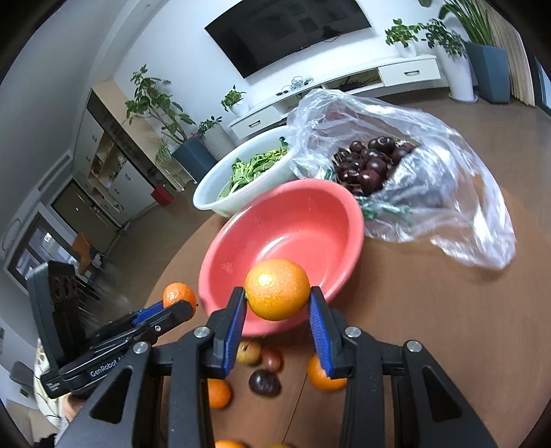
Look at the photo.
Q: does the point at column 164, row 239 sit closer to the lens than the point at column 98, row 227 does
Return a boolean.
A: True
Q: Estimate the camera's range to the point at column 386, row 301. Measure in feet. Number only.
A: 0.6
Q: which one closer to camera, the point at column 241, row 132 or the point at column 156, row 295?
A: point at column 156, row 295
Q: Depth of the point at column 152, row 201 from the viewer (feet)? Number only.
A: 10.8
